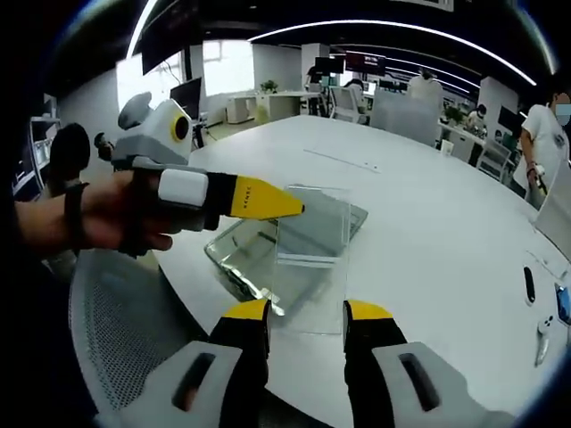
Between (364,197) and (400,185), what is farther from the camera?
(400,185)

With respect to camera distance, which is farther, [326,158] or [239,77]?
[239,77]

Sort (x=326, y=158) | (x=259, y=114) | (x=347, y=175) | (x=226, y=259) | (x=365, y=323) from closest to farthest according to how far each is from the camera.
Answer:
(x=365, y=323) < (x=226, y=259) < (x=347, y=175) < (x=326, y=158) < (x=259, y=114)

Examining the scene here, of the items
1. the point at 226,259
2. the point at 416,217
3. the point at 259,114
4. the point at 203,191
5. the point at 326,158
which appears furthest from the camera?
the point at 259,114

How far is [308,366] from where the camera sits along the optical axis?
0.17m

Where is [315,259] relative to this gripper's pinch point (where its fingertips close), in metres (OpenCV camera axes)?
(-0.001, -0.026, 0.004)

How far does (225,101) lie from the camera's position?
12.728ft

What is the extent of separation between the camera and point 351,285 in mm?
262

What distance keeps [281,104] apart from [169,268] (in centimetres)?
424.9

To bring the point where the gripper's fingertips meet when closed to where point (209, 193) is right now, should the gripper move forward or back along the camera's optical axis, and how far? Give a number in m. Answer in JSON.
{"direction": "back", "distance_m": 0.020}

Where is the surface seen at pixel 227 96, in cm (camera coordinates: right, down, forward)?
(-189.9, -312.8, 384.3)

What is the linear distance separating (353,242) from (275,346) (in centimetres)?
21.7

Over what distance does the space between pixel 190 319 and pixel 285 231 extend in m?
0.22

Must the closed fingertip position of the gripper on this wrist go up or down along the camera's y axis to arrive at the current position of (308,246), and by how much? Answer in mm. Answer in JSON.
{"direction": "up", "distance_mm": 35}

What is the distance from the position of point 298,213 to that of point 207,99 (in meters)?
5.03

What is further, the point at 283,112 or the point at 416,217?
the point at 283,112

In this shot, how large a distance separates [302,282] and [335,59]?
436.2cm

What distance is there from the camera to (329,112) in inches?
142.03

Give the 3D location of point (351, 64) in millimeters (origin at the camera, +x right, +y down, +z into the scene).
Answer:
(768, -2356, 2100)

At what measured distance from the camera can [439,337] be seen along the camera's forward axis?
176 mm

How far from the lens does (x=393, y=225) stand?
14.14 inches

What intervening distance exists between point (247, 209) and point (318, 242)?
5.5 cm

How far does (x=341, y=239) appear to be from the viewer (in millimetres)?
135

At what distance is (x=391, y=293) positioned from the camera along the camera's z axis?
0.24 metres

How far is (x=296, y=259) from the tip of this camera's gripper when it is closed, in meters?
0.03

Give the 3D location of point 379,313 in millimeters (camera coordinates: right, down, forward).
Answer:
(41, 50, 83)

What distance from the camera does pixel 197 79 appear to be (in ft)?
2.00
